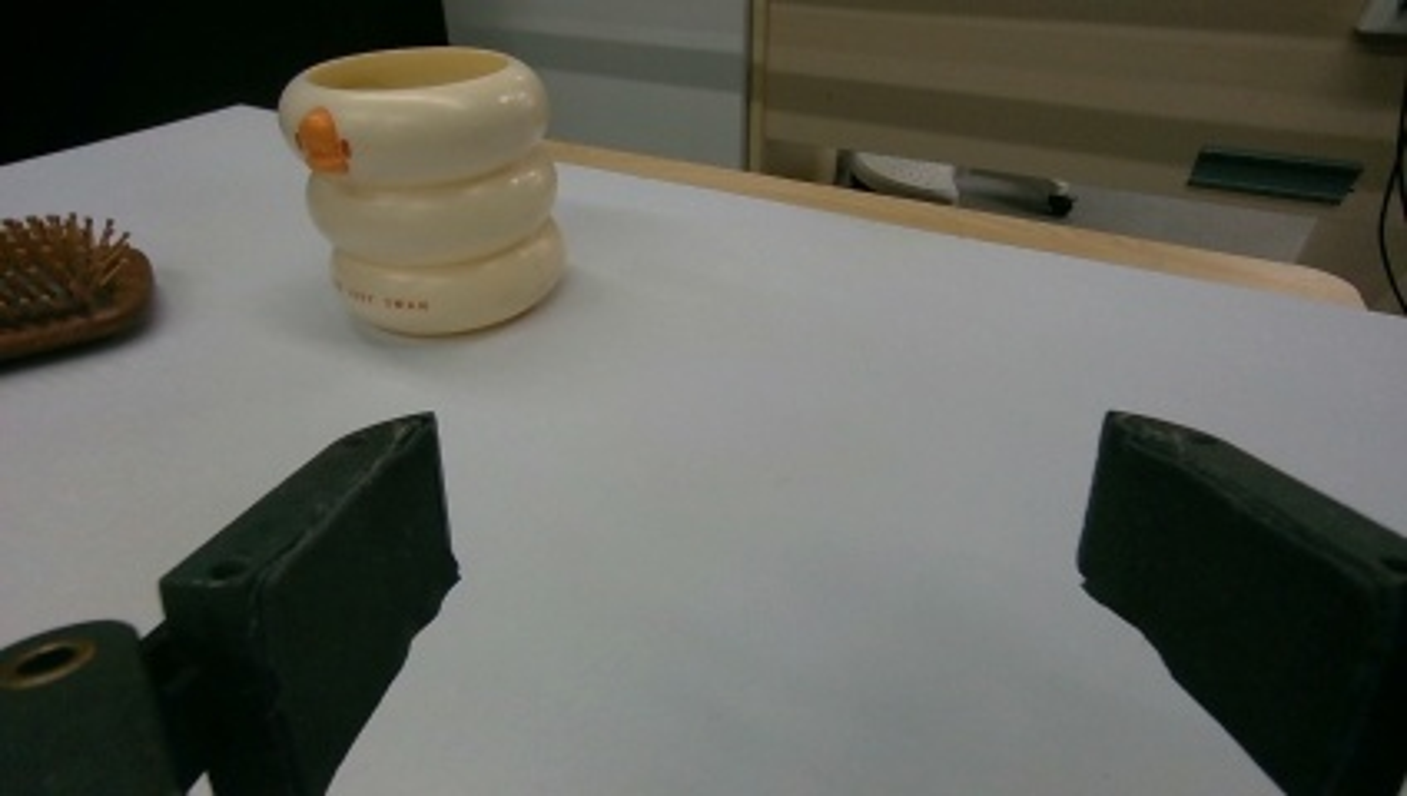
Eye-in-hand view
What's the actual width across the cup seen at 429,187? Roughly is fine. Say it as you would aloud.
ten centimetres
